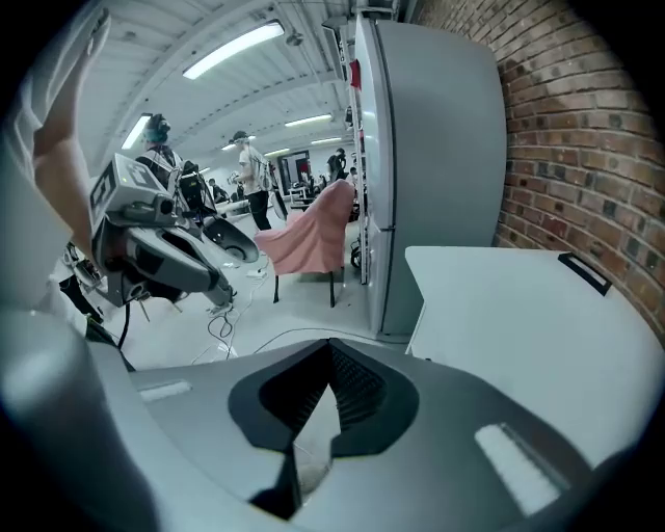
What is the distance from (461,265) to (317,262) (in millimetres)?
890

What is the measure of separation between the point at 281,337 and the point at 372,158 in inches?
45.01

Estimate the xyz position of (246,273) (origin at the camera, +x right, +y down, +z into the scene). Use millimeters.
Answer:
(-1005, 112, 1751)

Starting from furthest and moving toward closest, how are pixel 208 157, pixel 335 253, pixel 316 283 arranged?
pixel 208 157 → pixel 316 283 → pixel 335 253

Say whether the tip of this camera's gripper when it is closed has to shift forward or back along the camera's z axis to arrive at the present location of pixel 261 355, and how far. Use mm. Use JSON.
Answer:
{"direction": "back", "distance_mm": 29}

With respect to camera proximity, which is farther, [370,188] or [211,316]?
[211,316]

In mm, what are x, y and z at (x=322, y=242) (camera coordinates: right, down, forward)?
(-50, -138, 981)

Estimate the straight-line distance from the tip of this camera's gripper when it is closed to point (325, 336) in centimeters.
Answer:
94.7

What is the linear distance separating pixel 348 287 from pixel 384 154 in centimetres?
109.0

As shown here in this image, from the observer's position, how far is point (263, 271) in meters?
1.715

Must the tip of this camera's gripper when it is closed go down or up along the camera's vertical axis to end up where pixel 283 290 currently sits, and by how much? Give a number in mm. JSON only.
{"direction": "down", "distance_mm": 189}

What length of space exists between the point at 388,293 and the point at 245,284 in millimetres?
1474

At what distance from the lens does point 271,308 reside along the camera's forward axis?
4.018ft

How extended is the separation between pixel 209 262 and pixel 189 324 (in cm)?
159.3

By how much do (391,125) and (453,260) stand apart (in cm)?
46.4

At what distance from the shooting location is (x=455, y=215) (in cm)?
50.2

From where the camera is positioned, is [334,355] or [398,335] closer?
[334,355]

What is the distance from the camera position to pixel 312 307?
3.942 feet

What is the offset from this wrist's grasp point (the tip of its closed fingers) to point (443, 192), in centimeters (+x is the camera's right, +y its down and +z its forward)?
(41.7, -31.4, 36.3)

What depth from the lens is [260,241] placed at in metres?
1.022

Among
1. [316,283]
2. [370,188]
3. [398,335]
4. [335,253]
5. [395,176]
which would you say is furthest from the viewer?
[316,283]

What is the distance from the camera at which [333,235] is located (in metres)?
1.004

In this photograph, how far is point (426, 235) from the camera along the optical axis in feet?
1.833

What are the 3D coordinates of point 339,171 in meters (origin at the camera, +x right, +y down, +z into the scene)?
(0.093, -0.989, 1.532)

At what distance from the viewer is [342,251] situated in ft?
3.738

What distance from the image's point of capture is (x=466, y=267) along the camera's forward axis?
0.214 m

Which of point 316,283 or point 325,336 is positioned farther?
point 316,283
